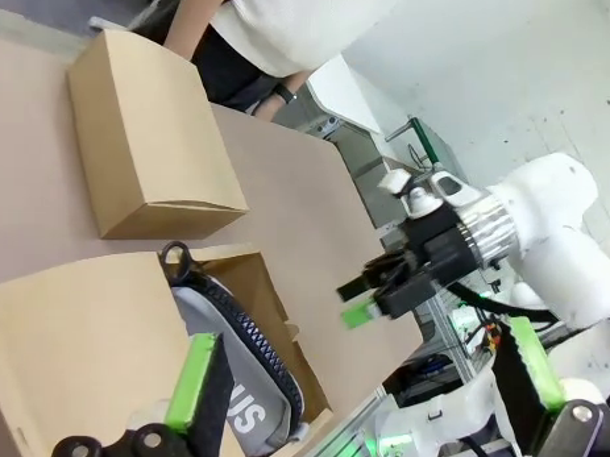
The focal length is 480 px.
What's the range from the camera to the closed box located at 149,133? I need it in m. The closed box located at 149,133 sits about 0.511 m away.
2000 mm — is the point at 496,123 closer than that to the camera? No.
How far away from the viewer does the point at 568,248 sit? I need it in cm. About 50.0 cm.
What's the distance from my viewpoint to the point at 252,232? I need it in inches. The point at 252,232 sits about 30.6 in away.
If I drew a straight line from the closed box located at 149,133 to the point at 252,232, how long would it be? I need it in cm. Somewhere around 30.3 cm.
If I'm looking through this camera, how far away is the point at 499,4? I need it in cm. About 287.8 cm.
